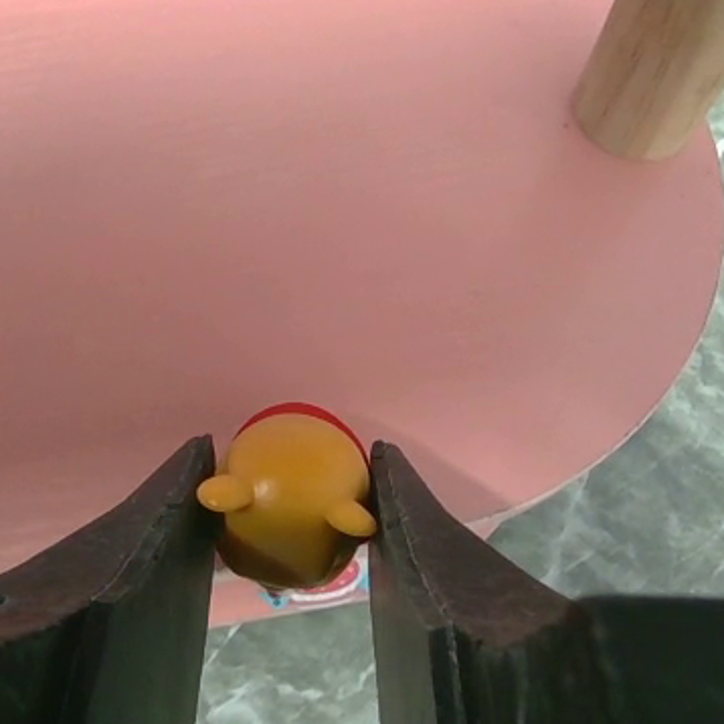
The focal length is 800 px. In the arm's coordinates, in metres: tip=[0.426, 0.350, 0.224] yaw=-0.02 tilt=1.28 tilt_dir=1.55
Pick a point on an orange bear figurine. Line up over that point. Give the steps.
Orange bear figurine: at (290, 486)
Spot straight below the gripper: (292, 460)
Gap right in the image ≈ 0.000 m
Gap up in the image ≈ -0.012 m
Image right, in the arm's axes = (cos(yaw), sin(yaw)) = (cos(-0.02), sin(-0.02)) = (1.000, -0.020)
Image up, in the arm's axes = (-sin(yaw), cos(yaw)) = (0.020, 1.000)
Move = gap right · image right + gap up · image up = 0.000 · (1.000, -0.020) + (-0.012) · (0.020, 1.000) = (0.000, -0.012) m
Goal = tip + move = (0.426, 0.350) + (0.000, -0.012) = (0.426, 0.338) m
Length of the move = √(0.000² + (-0.012)²) = 0.012 m
Lined up already (within 0.02 m)? 0.012 < 0.02, so yes
